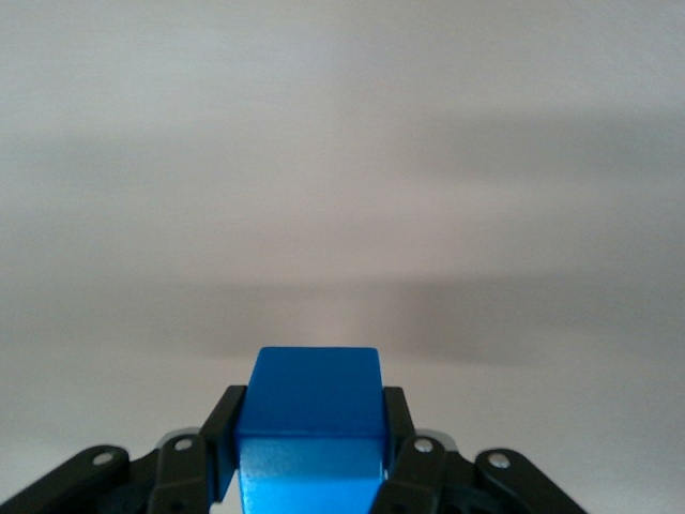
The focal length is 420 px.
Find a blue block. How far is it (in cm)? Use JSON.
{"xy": [310, 412], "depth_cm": 13.8}
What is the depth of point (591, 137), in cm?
22.2
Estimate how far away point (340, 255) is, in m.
0.265
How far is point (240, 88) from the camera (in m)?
0.234
